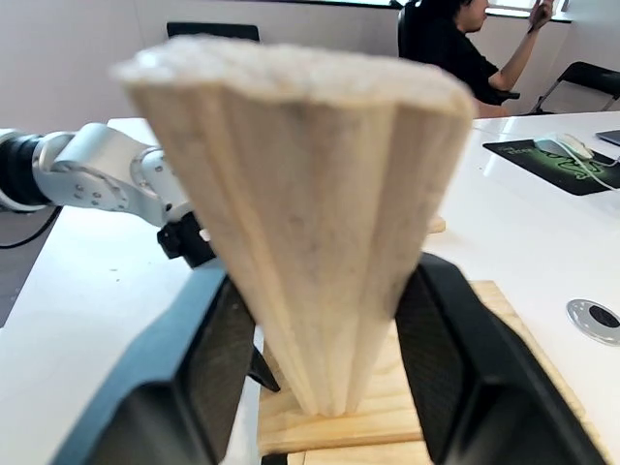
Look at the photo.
Query: Please report the distance between the lens and the point at column 595, row 434. [centimetres] No need to be exact. Leave out the unit.
Result: 21
Query: Find the depth of the point at column 568, row 182. [centimetres] No need to be exact. Leave out the unit.
Result: 52
Query: Guess how far the point at column 523, row 151 is from the lens. [centimetres] No need to be exact. Leave out the unit.
Result: 61
Query: What's the z-distance of the point at column 457, row 281 from the camera? [centimetres] No need to be exact. Leave out the unit.
Result: 7
Query: Distance of the point at column 492, row 253 from the lens? [centimetres] No need to be exact. Leave out the unit.
Result: 36
Query: How far does the camera sit from the point at column 471, row 210? [centimetres] No need to be exact. Leave out the unit.
Result: 44
Query: Camera distance of the point at column 90, row 252? [centimetres] No need to be exact. Leave out the unit.
Result: 35
